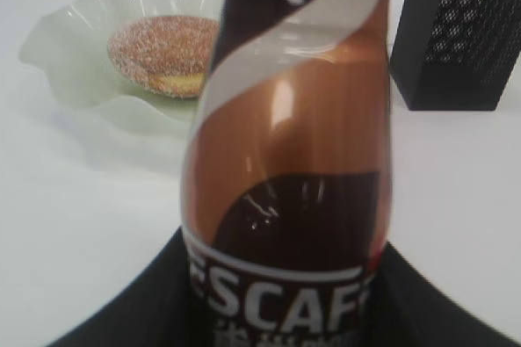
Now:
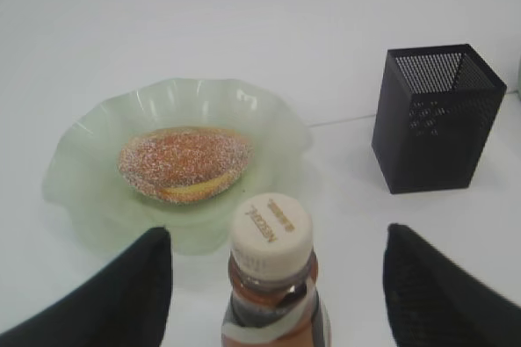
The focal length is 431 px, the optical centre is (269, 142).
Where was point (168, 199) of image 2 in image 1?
[161, 88]
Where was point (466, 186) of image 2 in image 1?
[492, 110]
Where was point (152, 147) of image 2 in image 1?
[148, 23]
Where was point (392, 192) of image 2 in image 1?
[410, 109]
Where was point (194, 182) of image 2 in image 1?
[192, 70]
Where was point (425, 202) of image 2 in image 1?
[446, 120]
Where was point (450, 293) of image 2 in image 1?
on the gripper
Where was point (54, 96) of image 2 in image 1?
[48, 4]
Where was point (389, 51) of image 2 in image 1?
out of view
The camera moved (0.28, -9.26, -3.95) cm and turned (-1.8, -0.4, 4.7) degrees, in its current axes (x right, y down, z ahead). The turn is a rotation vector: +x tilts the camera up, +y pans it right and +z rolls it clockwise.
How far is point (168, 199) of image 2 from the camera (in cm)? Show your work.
Match in image 1: (161, 88)
Lens distortion: small
With the camera's turn undone = (161, 88) rotated by (1.8, 0.4, -4.7) degrees = (159, 83)
Shift in y = 83 - 199 = -116 px
Pixels from centre = 83 - 142 = -59 px
Depth = (focal length * move down - pixels from centre * move ahead) / shift = (431 * (-9.26) - (-59) * (-3.95)) / (-116) = (-3991.06 - 233.05) / (-116) = -4224.11 / (-116) = 36.4 cm
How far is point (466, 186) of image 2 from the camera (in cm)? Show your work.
Match in image 1: (492, 110)
Lens distortion: small
With the camera's turn undone = (492, 110) rotated by (1.8, 0.4, -4.7) degrees = (493, 78)
Shift in y = 78 - 186 = -108 px
Pixels from centre = 78 - 142 = -64 px
Depth = (focal length * move down - pixels from centre * move ahead) / shift = (431 * (-9.26) - (-64) * (-3.95)) / (-108) = (-3991.06 - 252.8) / (-108) = -4243.86 / (-108) = 39.3 cm
